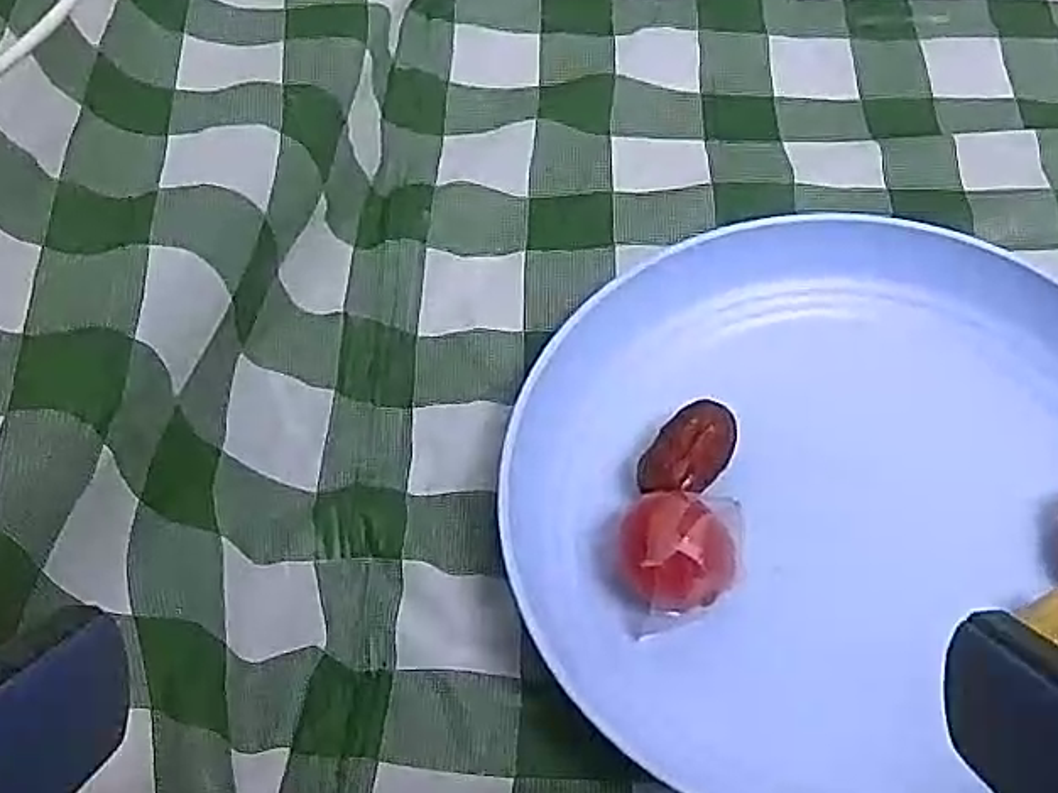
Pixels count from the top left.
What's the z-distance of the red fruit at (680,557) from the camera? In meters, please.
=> Around 0.303 meters
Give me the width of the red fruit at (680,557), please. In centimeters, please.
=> Around 3.0 centimeters
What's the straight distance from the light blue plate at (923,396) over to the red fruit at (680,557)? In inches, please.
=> Around 4.0 inches
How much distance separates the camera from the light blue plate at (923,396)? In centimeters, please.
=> Around 35.8 centimeters
